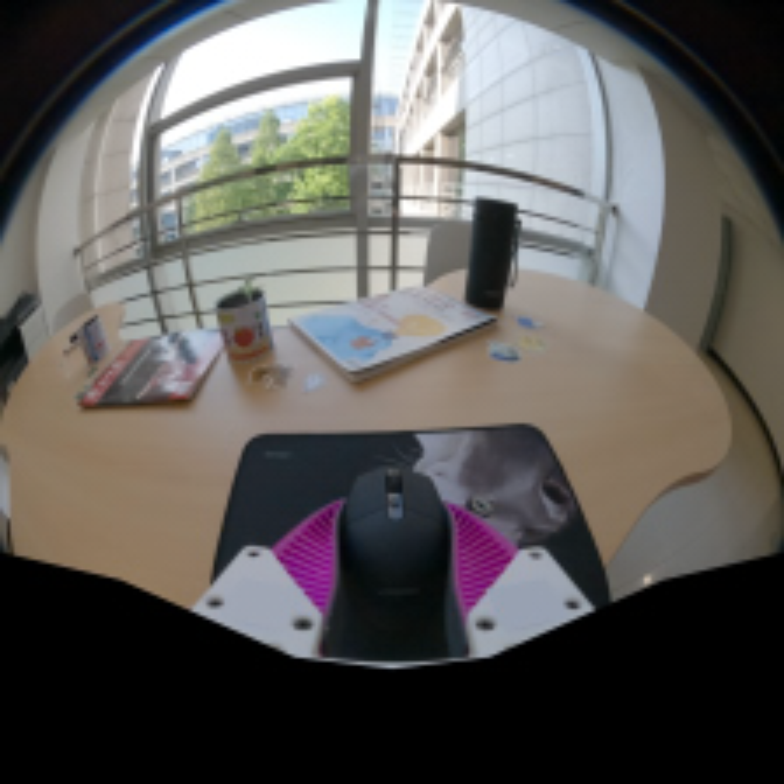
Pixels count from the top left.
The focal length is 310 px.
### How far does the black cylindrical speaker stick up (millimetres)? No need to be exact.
It stands 196 mm high.

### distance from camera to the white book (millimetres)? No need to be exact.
Around 421 mm.

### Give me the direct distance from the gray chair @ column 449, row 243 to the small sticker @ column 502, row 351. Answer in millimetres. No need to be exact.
~898 mm

